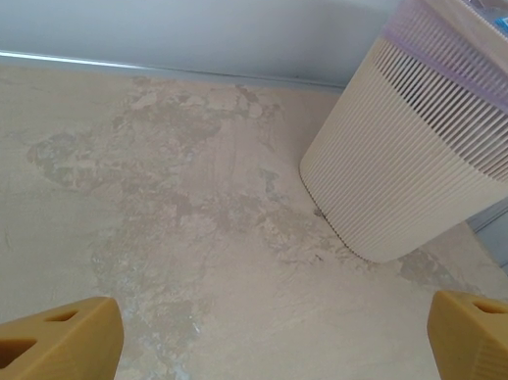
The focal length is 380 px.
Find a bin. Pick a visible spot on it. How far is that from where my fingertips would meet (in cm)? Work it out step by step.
Where the fingertips would meet: at (272, 310), depth ~ 9.4 cm
Bin: at (420, 173), depth ~ 41.2 cm
Ahead = object depth - fingertip depth = 41.2 - 9.4 = 31.8 cm
Right of the fingertips ~ 16.3 cm
Down from the fingertips ~ -3.1 cm
Total distance = sqrt(ahead**2 + right**2 + down**2) = sqrt(31.8**2 + 16.3**2 + (-3.1)**2) = 35.9 cm
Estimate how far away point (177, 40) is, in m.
0.649
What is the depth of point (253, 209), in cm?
48.1
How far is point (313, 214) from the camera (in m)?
0.522
